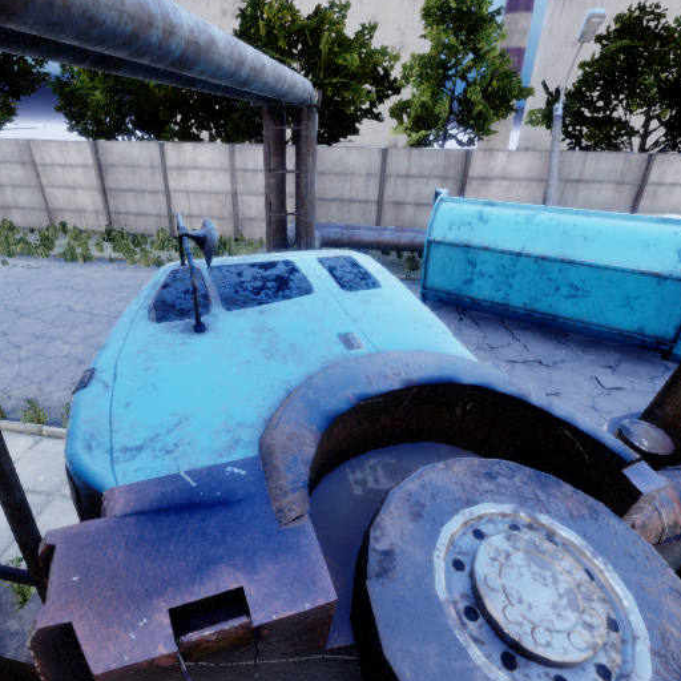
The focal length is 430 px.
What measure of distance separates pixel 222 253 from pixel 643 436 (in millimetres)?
14811

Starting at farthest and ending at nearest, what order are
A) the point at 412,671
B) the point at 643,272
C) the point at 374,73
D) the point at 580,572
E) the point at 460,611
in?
the point at 374,73
the point at 643,272
the point at 580,572
the point at 460,611
the point at 412,671

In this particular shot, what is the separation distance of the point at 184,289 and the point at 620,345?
10136mm

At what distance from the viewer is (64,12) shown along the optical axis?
2.59m

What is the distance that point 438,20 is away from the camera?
19385mm

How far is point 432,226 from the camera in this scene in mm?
10424

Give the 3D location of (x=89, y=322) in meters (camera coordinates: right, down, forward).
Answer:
(-6.12, -0.44, 9.88)

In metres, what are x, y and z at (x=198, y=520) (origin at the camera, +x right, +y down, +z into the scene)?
(-0.54, 0.68, 1.58)

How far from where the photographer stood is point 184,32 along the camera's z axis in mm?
3977

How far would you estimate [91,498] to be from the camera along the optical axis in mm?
1732

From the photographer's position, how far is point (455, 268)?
10.4 m

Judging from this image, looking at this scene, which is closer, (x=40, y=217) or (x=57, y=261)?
(x=57, y=261)

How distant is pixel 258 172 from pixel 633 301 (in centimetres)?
1305

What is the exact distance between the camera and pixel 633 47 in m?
18.4

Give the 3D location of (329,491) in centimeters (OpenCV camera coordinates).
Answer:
(-7, 82, 230)

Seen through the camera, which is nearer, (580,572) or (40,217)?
(580,572)

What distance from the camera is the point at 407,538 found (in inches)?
68.3

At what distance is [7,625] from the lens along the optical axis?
10.7ft

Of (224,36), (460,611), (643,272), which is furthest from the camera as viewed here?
(643,272)

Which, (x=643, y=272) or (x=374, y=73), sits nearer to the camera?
(x=643, y=272)

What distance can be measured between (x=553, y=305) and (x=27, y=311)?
1261 centimetres

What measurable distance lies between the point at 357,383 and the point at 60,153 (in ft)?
66.0

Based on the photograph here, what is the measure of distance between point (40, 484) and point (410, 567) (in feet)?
18.8
